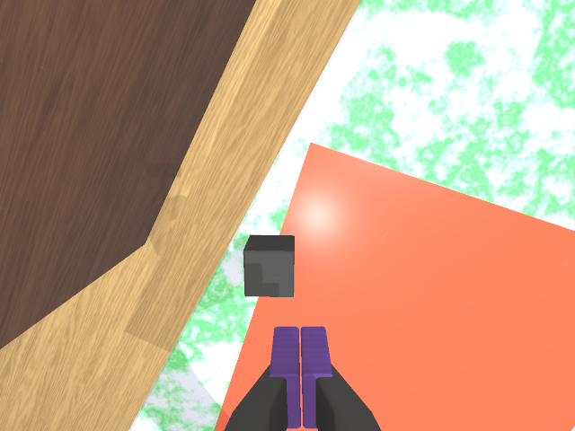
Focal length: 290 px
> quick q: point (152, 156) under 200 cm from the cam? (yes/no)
yes
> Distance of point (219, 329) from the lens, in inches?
Close to 10.3 in.
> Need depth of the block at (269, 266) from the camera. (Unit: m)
It's about 0.204 m away.
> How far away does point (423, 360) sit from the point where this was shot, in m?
Depth: 0.265 m.
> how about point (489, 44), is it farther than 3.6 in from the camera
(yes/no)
yes
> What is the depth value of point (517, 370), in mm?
266 mm, roughly.
